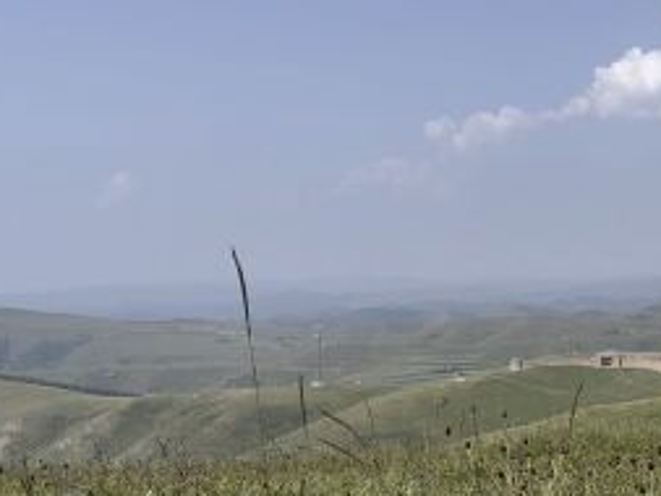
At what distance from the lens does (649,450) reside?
50.2 feet

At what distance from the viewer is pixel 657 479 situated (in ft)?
36.5

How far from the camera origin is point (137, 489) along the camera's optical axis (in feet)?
43.2

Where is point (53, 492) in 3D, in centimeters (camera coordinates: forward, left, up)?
(1325, 283, -251)

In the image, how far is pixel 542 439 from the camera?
19937mm

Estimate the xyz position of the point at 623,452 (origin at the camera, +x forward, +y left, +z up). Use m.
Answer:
(15.51, -3.61, -2.53)

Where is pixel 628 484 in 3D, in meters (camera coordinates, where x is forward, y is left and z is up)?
(10.80, -2.56, -2.03)

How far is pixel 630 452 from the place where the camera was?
50.2ft

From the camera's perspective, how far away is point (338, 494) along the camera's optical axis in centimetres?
1195

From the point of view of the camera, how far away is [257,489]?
11.9 metres

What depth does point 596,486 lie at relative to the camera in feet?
33.8

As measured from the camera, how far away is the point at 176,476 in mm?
14698
